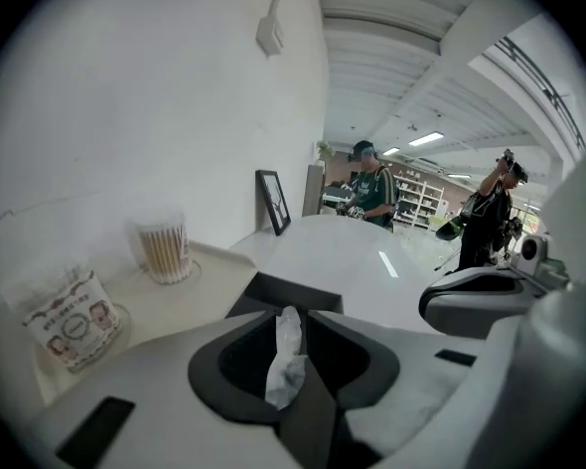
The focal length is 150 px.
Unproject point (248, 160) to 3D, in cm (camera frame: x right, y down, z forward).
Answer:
(-11.5, -19.4, 36.2)

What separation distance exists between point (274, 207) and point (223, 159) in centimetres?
22.7

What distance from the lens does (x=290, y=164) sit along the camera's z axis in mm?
730

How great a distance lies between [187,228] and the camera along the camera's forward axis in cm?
22.2

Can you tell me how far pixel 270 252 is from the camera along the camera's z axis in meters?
0.370

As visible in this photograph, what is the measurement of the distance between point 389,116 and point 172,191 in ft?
13.112

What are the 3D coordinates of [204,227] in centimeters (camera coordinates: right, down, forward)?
(-17.0, -1.5, 26.2)

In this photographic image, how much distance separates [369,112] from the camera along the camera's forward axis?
100.26 inches

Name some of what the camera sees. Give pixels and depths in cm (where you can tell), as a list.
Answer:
- tub (73, 327)
- box (214, 272): 16.8 cm

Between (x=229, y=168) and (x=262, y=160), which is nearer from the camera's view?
(x=229, y=168)

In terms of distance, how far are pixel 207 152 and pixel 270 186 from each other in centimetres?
26.1

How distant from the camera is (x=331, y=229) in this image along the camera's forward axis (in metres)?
0.613

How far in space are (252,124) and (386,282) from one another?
20.21 inches

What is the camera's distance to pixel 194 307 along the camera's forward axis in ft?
0.398

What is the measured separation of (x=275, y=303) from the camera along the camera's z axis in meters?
0.209

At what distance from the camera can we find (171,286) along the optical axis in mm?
135

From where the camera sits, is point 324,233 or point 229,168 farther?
point 324,233

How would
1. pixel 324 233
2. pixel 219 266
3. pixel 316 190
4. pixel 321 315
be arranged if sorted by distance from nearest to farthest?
1. pixel 321 315
2. pixel 219 266
3. pixel 324 233
4. pixel 316 190
